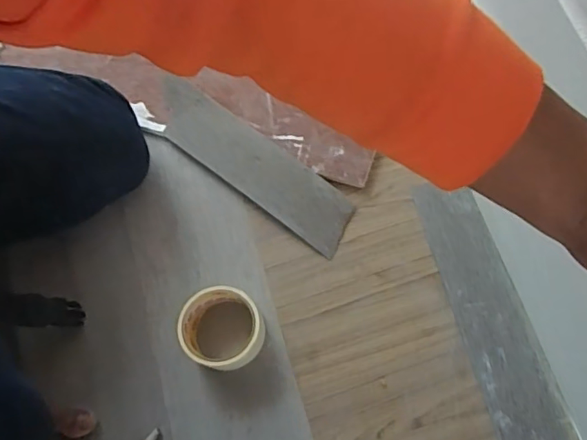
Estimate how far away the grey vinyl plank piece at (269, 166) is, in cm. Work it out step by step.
Edges: (164, 95), (345, 232)
True size ≈ 30.9 cm
Apparent size = √((345 − 164)² + (232 − 95)²) = 227 px
Focal length ≈ 500 px
Distance from the camera = focal length × true size ÷ apparent size = 500 × 30.9 ÷ 227 = 68.1 cm
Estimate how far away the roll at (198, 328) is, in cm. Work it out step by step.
Edges: (176, 328), (266, 328)
True size ≈ 10.5 cm
Apparent size = 266 − 176 = 90 px
Distance from the camera = focal length × true size ÷ apparent size = 500 × 10.5 ÷ 90 = 58.3 cm
